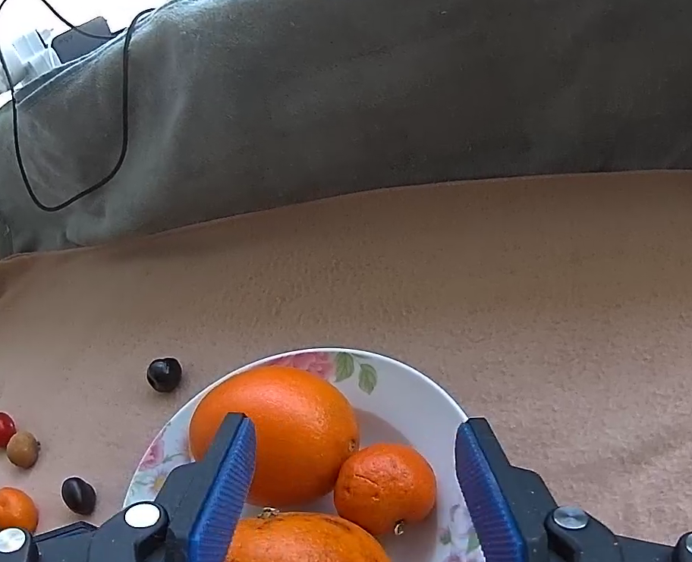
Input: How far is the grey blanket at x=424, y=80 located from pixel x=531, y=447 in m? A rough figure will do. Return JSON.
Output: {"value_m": 0.22}
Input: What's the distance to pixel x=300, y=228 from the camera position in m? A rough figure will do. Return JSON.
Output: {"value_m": 0.36}
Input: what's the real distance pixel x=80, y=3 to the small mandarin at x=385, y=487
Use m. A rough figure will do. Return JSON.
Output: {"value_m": 0.95}
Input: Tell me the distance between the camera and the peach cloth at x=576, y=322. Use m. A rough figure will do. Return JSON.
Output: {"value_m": 0.23}
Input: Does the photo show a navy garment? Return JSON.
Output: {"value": false}
